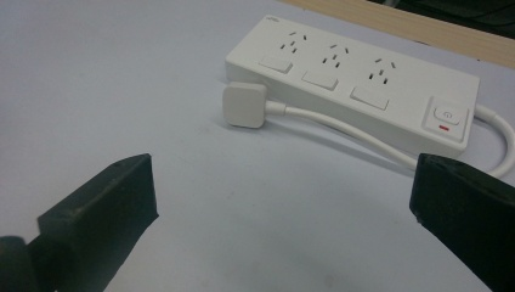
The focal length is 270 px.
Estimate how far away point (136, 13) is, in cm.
34.8
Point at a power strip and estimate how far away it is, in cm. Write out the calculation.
Pixel: (405, 99)
Edges: (232, 51), (470, 123)
Span in pixels = √((470 − 232)² + (123 − 51)²) = 249 px
Actual span ≈ 21.0 cm
Distance = focal length × actual span ÷ span in pixels = 270 × 21.0 ÷ 249 = 22.8 cm
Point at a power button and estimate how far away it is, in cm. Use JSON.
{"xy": [447, 114], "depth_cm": 20.2}
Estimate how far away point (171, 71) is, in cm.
28.2
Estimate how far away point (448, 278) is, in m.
0.17
